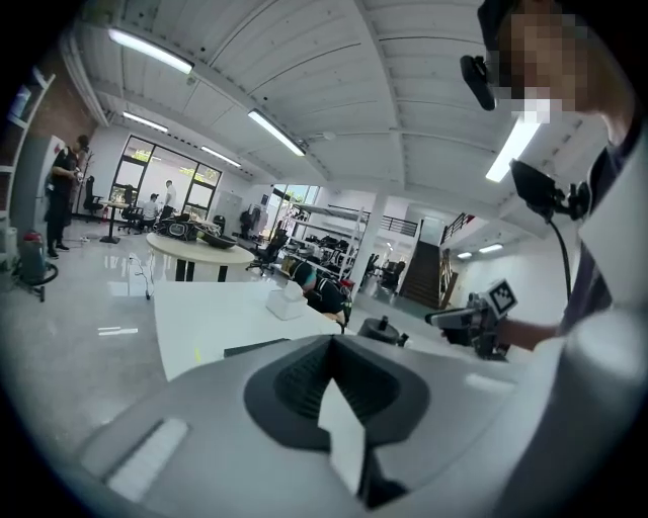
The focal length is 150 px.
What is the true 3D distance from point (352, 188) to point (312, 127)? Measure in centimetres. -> 174 cm
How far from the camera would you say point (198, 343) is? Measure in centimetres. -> 28 cm
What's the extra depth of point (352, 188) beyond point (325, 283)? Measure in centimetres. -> 217 cm
